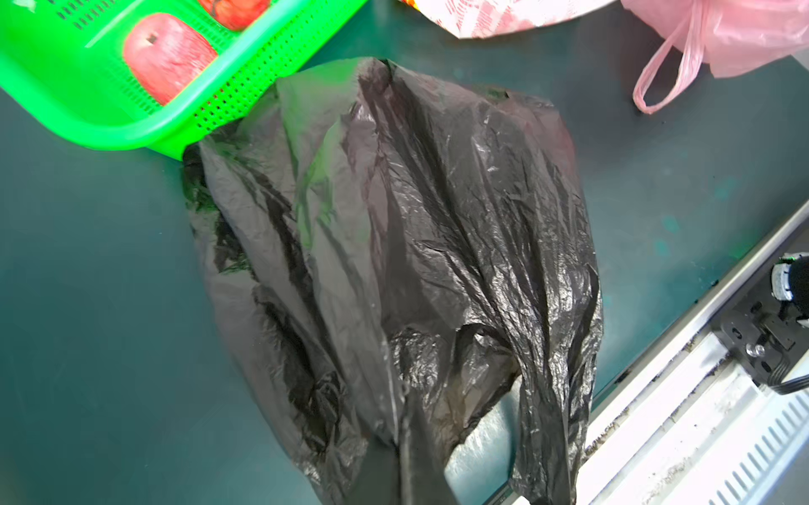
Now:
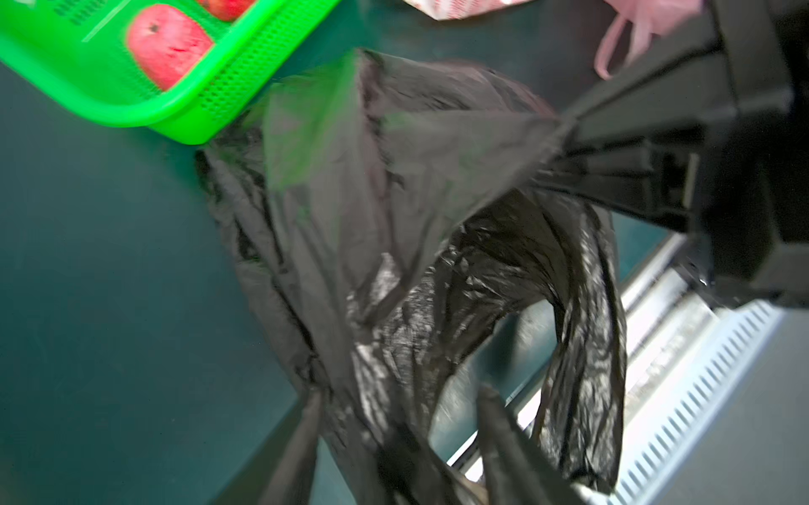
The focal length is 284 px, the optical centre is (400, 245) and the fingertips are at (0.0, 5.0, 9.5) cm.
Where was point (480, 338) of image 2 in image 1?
[494, 396]
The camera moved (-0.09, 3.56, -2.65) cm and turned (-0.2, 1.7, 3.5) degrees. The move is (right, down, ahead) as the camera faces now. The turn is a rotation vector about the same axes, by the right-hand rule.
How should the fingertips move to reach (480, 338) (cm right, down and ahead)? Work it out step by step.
Same point in image 1: (494, 396)
Lens distortion: small
Corrected for the turn = (494, 396) rotated by (0.2, -1.7, -3.5) degrees = (493, 388)
Parallax in y = 388 − 338 = 50 px
Pixels from centre = 388 − 245 = 143 px
Depth = (focal length × move down − pixels from centre × move ahead) ÷ parallax = (284 × 3.56 − 143 × (-2.65)) ÷ 50 = (1011.04 − (-378.95)) ÷ 50 = 1389.99 ÷ 50 = 27.8 cm
Right of the camera ≈ 7.8 cm
Down from the camera ≈ 8.6 cm
Offset = (right, down, depth) − fingertips = (7.8, 8.6, 27.8) − (0.0, 5.0, 9.5) = (7.8, 3.6, 18.3) cm
Would the fingertips close on that exact spot? no
